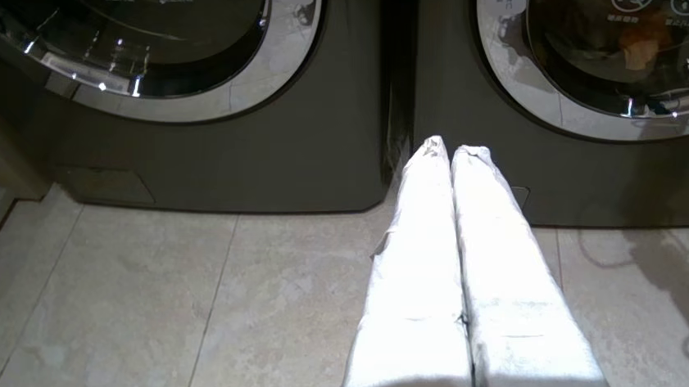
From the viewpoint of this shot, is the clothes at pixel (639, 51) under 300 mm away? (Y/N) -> N
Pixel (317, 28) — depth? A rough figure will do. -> around 74 cm
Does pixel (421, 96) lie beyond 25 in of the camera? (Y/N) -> Y
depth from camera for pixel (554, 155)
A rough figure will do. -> around 87 cm
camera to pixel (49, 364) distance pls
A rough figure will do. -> around 100 cm
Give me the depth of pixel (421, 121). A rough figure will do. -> around 88 cm
